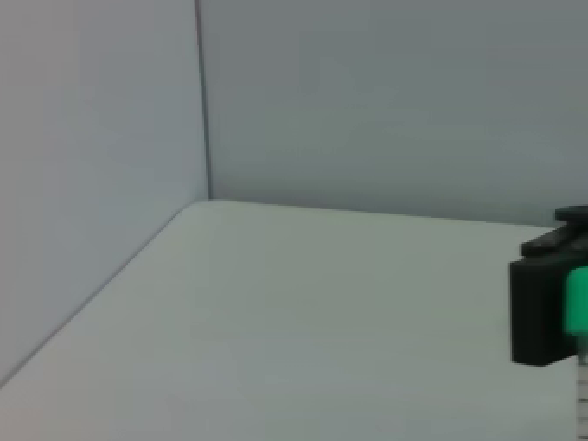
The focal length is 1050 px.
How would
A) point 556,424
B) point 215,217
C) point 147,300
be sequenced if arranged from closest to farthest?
1. point 556,424
2. point 147,300
3. point 215,217

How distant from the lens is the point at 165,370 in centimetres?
58.6

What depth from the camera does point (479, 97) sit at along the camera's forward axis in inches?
29.73

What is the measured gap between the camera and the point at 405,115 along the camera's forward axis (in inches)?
30.35

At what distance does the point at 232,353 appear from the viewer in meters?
0.605

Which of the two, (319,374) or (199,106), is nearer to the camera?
(319,374)

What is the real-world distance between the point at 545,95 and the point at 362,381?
282 mm

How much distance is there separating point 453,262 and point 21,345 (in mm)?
294

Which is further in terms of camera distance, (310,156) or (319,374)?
(310,156)

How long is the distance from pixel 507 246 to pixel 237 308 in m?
0.211

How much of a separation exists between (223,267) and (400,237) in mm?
134

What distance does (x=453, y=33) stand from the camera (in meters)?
0.741

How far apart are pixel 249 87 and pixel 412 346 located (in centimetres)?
26.6

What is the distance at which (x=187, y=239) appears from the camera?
0.752 meters

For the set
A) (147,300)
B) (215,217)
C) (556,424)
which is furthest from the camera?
(215,217)

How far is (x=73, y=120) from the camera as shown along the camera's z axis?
615 millimetres

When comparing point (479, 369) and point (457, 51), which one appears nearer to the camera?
point (479, 369)

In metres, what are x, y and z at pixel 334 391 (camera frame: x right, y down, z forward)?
(0.022, 0.093, 0.567)

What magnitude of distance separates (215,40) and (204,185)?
115 mm

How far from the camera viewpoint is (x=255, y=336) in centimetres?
62.4

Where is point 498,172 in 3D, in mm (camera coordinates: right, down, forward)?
(151, -36, 774)

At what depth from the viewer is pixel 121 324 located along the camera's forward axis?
0.637 metres

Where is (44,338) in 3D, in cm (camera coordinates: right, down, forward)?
(-14.2, 6.8, 61.1)
